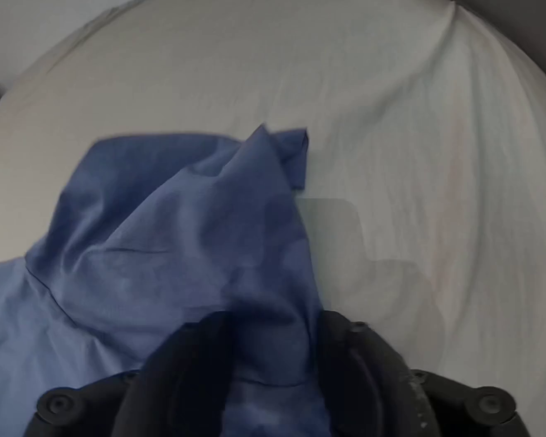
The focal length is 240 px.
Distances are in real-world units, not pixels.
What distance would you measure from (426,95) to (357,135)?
0.307 ft

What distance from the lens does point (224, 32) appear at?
0.732 ft

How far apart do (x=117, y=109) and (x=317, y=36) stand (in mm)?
219

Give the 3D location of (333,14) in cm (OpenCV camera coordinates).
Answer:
(8.1, -27.8, 23.3)

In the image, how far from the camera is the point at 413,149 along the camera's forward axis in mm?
132

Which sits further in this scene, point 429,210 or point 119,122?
point 119,122

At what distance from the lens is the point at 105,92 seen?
200 mm

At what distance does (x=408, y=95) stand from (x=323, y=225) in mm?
139

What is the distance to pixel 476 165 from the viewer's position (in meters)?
0.123

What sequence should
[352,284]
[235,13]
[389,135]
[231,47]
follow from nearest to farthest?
[352,284], [389,135], [231,47], [235,13]

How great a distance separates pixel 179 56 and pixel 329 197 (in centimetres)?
23.3

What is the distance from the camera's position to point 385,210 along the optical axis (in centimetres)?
11.7

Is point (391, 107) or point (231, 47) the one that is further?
point (231, 47)

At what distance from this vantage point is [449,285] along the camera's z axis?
9.7 cm

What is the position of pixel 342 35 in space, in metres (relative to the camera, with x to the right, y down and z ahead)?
(0.076, -0.201, 0.201)

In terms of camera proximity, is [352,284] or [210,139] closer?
[352,284]

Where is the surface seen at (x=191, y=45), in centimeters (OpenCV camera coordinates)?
(-9.8, -20.3, 21.8)

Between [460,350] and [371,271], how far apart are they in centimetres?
6.9

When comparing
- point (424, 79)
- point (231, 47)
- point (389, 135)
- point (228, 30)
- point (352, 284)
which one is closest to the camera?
point (352, 284)

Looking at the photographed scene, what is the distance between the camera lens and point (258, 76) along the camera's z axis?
173mm

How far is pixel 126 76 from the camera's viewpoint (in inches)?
8.19

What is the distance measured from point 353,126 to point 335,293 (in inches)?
4.17

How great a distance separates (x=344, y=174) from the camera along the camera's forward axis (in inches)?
5.04
